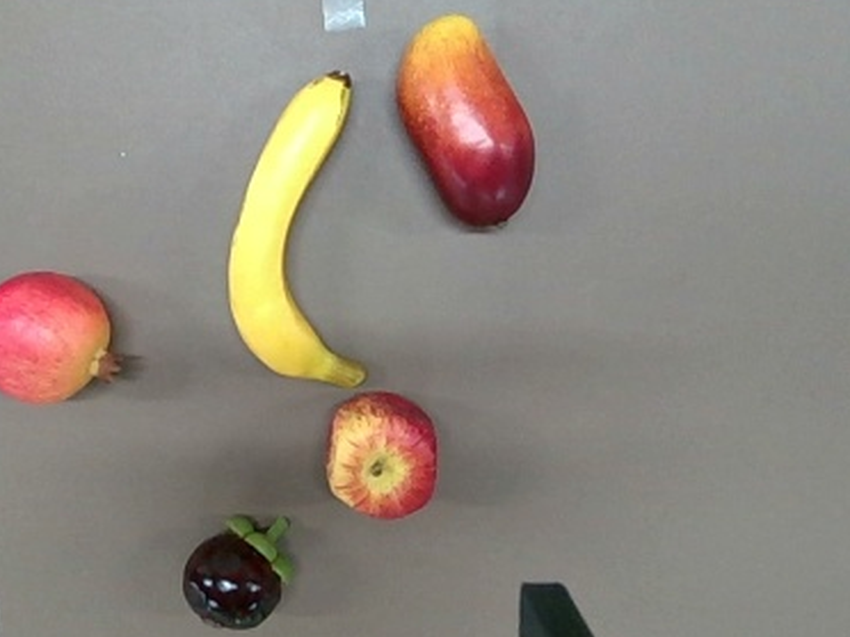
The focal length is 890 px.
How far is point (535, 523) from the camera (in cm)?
57.1
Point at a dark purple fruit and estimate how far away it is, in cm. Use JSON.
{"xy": [234, 576], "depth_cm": 52.9}
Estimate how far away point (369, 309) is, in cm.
55.7
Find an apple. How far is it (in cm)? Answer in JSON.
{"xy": [382, 434], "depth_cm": 50.2}
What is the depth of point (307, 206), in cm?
54.9
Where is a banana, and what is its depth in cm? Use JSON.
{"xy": [275, 329], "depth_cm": 52.7}
